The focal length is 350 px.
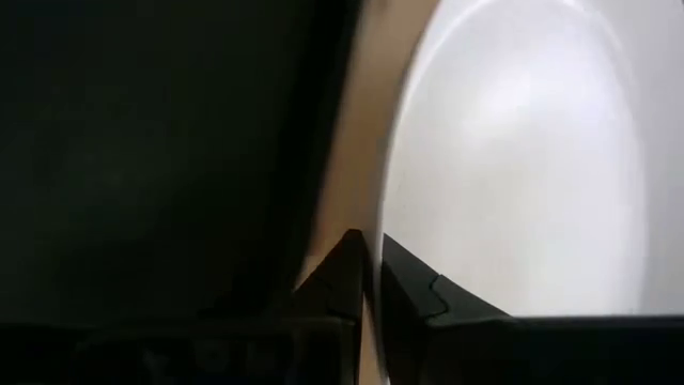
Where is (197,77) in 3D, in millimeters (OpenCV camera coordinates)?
(-63, -50, 151)

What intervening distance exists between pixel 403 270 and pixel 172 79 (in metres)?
0.129

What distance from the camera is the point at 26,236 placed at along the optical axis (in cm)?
12.8

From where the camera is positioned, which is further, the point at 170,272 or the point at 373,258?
the point at 170,272

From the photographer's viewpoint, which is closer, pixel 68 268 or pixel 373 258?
pixel 373 258

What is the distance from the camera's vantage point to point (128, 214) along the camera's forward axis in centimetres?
14.2

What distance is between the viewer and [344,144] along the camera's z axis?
0.587 feet

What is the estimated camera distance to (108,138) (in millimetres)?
138

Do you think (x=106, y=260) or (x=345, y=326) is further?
(x=106, y=260)

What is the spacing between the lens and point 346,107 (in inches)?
7.08

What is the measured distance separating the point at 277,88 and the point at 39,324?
0.135 m

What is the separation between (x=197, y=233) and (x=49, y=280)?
2.15 inches

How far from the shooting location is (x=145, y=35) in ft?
0.467

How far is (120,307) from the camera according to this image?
140 millimetres

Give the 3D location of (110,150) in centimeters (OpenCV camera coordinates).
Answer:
(-9.3, -1.7, 13.8)

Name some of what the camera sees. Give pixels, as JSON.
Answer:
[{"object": "plate", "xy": [513, 150]}]

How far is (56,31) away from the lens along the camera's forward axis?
5.12 inches
